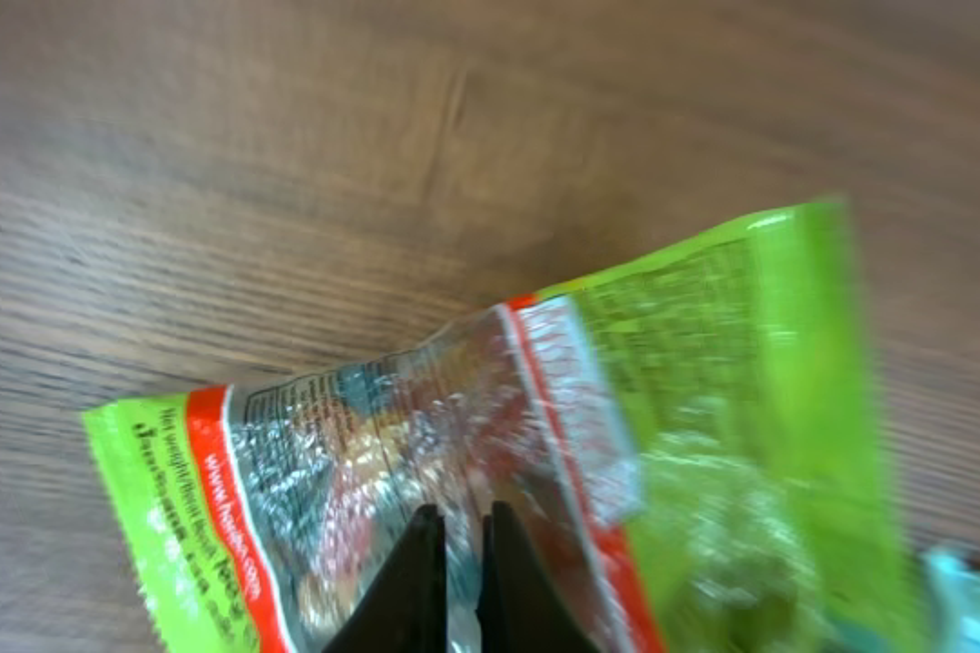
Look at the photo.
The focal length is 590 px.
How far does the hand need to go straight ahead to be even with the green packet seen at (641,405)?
Around 4.5 centimetres.
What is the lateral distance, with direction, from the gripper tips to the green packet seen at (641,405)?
4.1 centimetres to the right.
